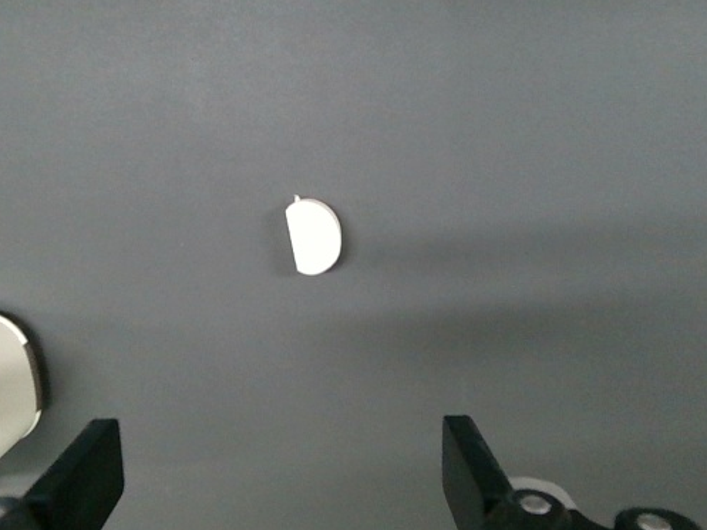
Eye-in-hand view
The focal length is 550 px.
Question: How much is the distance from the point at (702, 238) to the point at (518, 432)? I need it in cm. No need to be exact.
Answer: 24

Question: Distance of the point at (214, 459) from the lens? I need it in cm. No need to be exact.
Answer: 54

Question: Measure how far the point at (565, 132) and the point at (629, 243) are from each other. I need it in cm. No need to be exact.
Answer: 11

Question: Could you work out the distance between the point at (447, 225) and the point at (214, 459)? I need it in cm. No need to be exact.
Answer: 32

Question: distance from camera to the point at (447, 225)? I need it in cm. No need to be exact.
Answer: 49

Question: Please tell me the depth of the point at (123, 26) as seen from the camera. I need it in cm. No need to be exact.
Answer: 44

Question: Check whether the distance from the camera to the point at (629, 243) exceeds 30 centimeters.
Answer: yes

